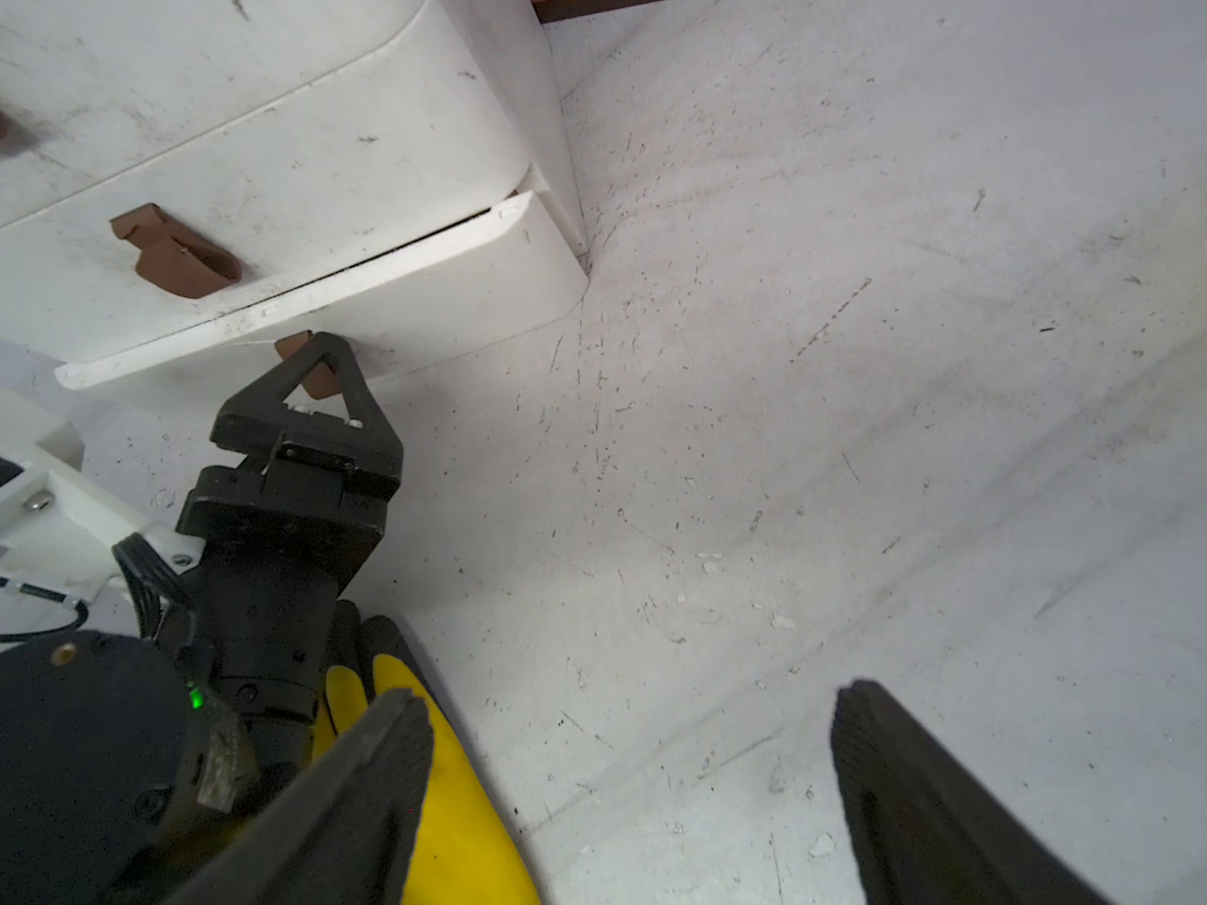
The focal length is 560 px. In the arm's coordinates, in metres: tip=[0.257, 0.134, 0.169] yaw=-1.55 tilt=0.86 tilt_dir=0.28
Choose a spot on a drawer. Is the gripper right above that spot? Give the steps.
Drawer: pixel (388, 150)
Spot straight below the gripper: (730, 661)
Offset right in the image ~ -0.099 m
Offset up in the image ~ 0.161 m
Image right, in the arm's axes = (cos(yaw), sin(yaw)) = (cos(-1.55), sin(-1.55)) = (0.021, -1.000)
Image up, in the arm's axes = (-sin(yaw), cos(yaw)) = (1.000, 0.021)
Move = offset right * image right + offset up * image up = -0.099 * (0.021, -1.000) + 0.161 * (1.000, 0.021) = (0.159, 0.102) m
New position = tip + move = (0.257, 0.134) + (0.159, 0.102) = (0.416, 0.236) m
Distance to move = sqrt(0.159**2 + 0.102**2) = 0.189 m
Lined up (within 0.02 m)? 0.189 >= 0.02, so no
